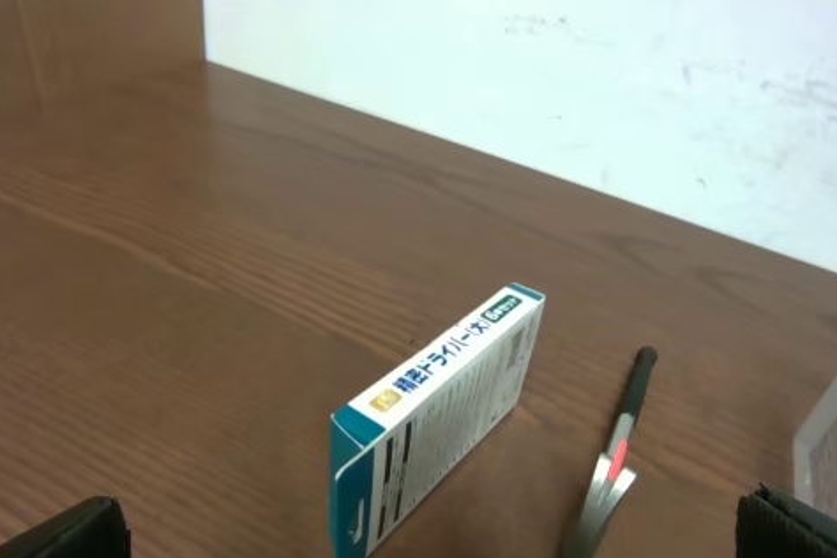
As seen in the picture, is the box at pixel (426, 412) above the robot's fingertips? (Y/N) Y.
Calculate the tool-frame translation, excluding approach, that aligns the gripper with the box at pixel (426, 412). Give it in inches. 0.4 inches left / 2.4 inches down.
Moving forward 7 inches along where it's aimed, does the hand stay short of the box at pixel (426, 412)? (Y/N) N.
